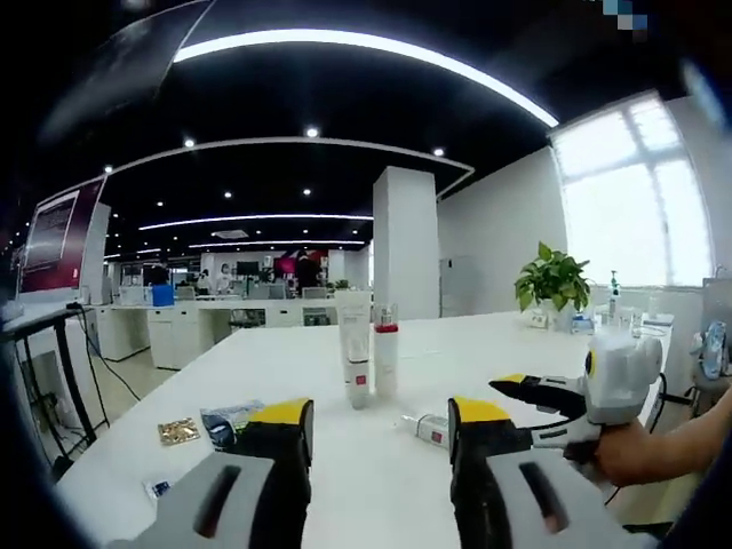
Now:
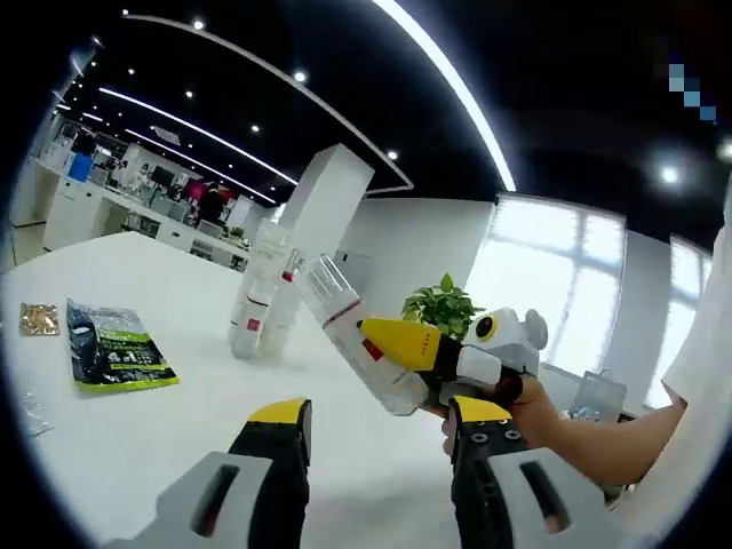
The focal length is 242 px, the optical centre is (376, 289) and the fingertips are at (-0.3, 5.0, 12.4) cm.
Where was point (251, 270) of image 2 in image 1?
[343, 337]
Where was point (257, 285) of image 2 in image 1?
[353, 347]
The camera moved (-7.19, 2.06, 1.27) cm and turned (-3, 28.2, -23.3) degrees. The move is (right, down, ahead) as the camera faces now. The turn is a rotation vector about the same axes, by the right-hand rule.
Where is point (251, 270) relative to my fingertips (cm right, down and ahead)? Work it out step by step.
Match in image 1: (343, 337)
Lens distortion: too large to triangulate
Depth by eye ≈ 29.1 cm
Right of the camera ≈ -16.7 cm
Down from the camera ≈ -2.5 cm
From the fingertips = (right, down, depth) - fingertips = (-16.7, -2.5, 29.1) - (-0.3, 5.0, 12.4) = (-16.4, -7.5, 16.7) cm
Between the fingers? no
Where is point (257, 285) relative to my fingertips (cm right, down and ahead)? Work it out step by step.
Match in image 1: (353, 347)
Lens distortion: too large to triangulate
Depth by eye ≈ 28.7 cm
Right of the camera ≈ -15.4 cm
Down from the camera ≈ -0.5 cm
From the fingertips = (right, down, depth) - fingertips = (-15.4, -0.5, 28.7) - (-0.3, 5.0, 12.4) = (-15.1, -5.5, 16.3) cm
Between the fingers? no
